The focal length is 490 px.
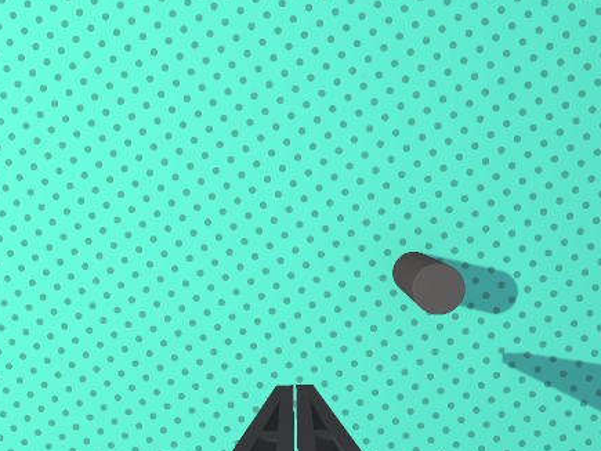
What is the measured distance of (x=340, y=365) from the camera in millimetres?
232

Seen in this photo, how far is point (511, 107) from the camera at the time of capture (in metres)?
0.225

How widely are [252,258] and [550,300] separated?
5.55 inches

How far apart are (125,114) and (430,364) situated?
18.6 centimetres

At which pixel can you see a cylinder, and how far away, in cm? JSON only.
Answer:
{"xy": [428, 282], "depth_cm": 18.5}

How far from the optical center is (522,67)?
224 mm

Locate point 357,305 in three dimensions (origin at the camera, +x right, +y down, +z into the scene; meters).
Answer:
(0.027, 0.038, 0.230)

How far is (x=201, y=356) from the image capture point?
23.2cm

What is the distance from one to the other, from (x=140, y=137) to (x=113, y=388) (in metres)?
0.121

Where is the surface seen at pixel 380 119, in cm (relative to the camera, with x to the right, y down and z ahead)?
(3.7, -4.8, 22.6)

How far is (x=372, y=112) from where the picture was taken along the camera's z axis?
0.741 ft

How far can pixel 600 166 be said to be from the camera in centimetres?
22.6

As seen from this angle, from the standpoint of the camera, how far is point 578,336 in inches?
9.05

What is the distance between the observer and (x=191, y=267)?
0.230 meters

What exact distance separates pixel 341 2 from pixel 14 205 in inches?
7.08
